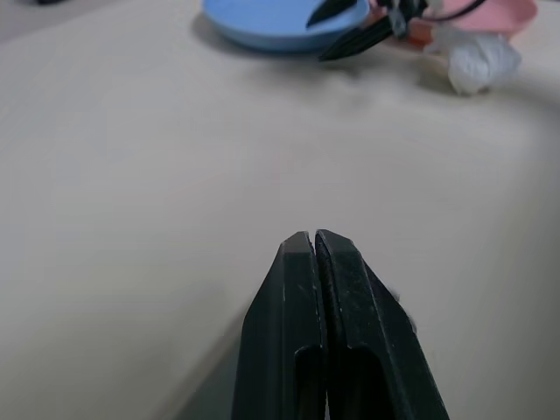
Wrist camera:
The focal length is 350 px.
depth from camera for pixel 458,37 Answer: approx. 29.7 centimetres
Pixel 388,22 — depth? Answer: approx. 29.2 centimetres
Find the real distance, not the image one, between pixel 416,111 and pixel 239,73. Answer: approx. 16.3 centimetres
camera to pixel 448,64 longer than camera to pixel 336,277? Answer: yep
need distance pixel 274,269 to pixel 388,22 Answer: approx. 29.2 centimetres
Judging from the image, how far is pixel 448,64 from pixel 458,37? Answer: approx. 2.8 centimetres
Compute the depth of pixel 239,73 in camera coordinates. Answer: approx. 32.4 centimetres
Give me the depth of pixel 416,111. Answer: approx. 28.5 centimetres
